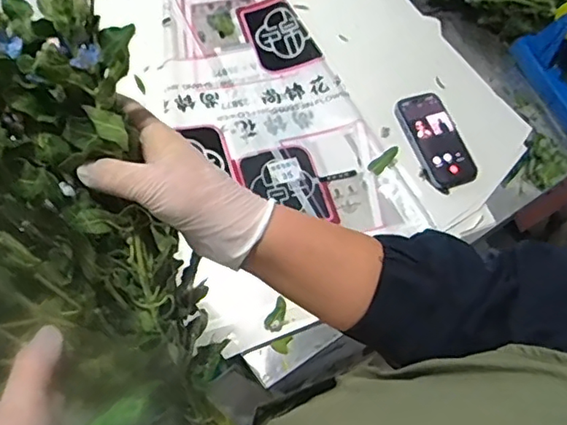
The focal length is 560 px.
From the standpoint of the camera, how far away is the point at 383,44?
87.5cm

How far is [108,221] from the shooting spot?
14.73 inches

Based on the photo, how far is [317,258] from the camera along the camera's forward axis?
0.371m

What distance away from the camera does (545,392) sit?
25.8 centimetres

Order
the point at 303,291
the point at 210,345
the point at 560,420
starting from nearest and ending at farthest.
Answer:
1. the point at 560,420
2. the point at 303,291
3. the point at 210,345

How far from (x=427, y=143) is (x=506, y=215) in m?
0.148

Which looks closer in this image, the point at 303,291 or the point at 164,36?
the point at 303,291

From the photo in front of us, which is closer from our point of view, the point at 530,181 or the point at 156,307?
the point at 156,307

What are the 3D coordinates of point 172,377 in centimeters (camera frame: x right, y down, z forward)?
(-8.2, 12.2, 40.7)

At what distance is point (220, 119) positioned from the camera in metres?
0.805

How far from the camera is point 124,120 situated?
0.359 metres

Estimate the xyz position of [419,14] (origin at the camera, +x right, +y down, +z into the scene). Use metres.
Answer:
(0.211, -0.308, 0.893)

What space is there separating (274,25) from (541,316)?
664 mm

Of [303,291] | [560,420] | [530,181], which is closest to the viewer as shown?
[560,420]

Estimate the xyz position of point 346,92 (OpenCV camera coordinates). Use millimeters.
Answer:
(91, -176, 831)

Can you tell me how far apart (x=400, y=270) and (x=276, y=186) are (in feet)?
1.349

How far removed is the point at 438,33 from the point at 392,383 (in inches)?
26.59

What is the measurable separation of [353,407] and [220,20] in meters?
0.675

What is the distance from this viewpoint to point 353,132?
0.809 meters

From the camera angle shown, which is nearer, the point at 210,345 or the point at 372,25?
the point at 210,345

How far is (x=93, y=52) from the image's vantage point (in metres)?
0.333

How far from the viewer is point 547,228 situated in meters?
1.317

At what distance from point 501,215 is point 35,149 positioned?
0.642 m
